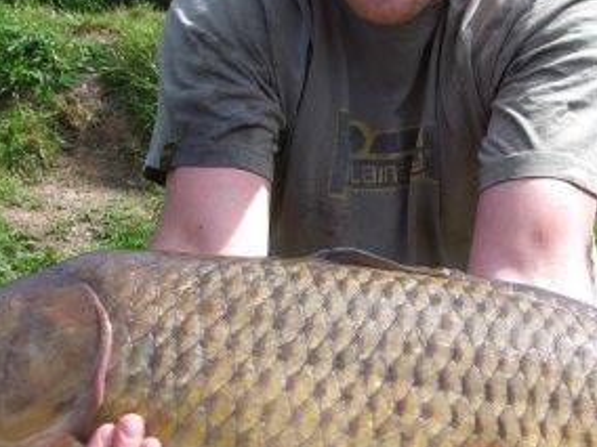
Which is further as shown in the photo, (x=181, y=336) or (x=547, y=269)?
(x=547, y=269)

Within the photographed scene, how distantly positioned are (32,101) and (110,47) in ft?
1.25

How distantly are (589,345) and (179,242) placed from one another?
0.64 m

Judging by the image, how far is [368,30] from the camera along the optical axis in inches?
91.1

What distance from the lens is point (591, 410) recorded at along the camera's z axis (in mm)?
1710

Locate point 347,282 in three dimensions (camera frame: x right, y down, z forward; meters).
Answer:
(0.05, 0.06, 1.75)

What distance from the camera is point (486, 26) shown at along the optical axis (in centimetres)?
227

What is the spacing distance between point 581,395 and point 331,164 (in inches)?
27.5

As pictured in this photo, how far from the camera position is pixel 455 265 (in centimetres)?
238

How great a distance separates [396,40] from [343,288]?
26.0 inches

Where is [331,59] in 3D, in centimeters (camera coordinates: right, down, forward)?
(5, -24, 232)

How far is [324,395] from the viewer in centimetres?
169

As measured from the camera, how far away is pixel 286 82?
2296 mm

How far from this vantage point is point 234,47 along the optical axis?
228 centimetres

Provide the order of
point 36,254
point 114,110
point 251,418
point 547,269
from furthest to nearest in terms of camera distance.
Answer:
1. point 114,110
2. point 36,254
3. point 547,269
4. point 251,418

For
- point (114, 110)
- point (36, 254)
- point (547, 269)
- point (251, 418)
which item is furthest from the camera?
point (114, 110)

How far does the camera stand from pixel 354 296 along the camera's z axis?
1731 mm

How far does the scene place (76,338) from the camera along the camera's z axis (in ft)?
5.69

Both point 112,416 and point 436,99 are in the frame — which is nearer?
point 112,416

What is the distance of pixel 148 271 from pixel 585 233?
0.64 m

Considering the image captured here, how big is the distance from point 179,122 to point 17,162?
2833 mm

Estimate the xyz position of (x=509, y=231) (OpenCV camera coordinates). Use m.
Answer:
(0.27, 0.01, 2.05)
